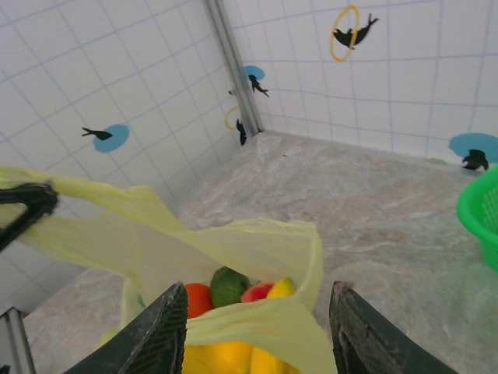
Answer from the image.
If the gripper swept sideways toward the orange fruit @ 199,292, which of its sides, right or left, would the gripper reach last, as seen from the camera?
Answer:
left
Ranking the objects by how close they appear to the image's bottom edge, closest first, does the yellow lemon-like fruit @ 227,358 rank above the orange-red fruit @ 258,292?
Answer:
yes
